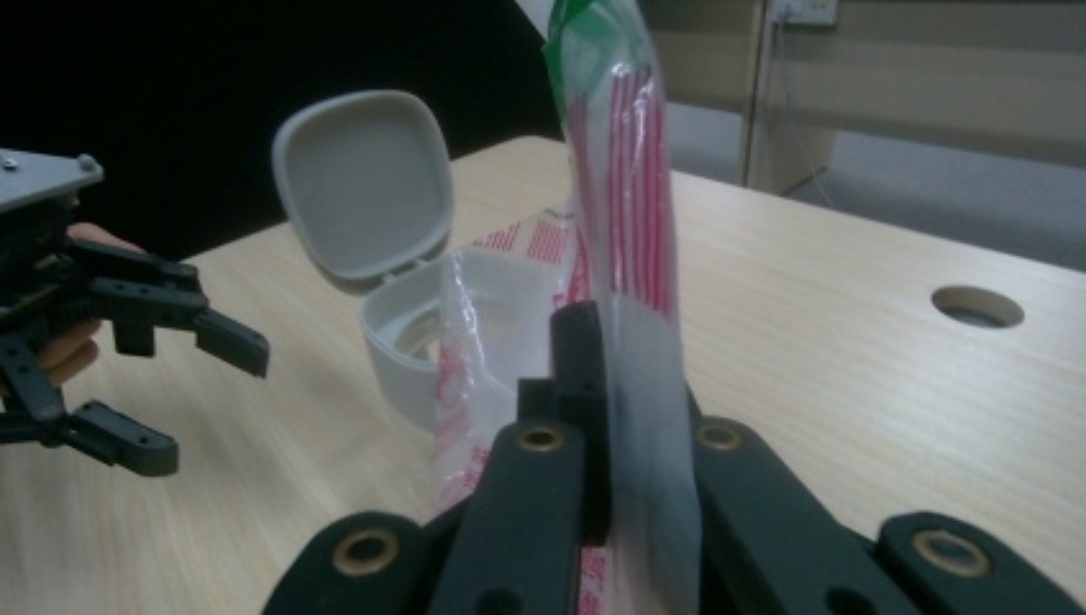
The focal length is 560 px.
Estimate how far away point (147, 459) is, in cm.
20.4
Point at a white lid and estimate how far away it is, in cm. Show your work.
Location: (359, 155)
Edge pixels: (327, 100), (409, 263)
Size in the image = √((409 - 327)² + (263 - 100)²) = 182 px
True size ≈ 7.7 cm
Depth = focal length · true size / size in the image = 560 · 7.7 / 182 = 23.7 cm
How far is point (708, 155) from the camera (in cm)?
220.8
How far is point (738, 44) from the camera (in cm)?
162.5
